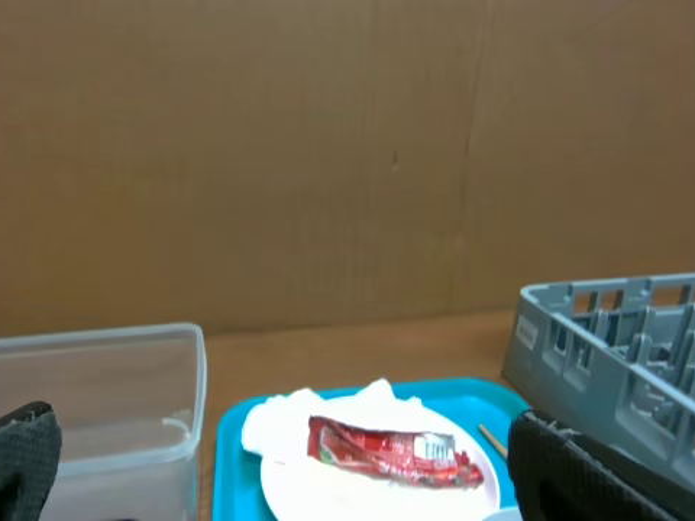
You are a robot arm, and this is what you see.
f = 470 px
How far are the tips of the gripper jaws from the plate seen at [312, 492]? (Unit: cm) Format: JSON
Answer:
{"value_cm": 31.4}
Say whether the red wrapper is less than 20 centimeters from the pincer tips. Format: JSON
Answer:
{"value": false}
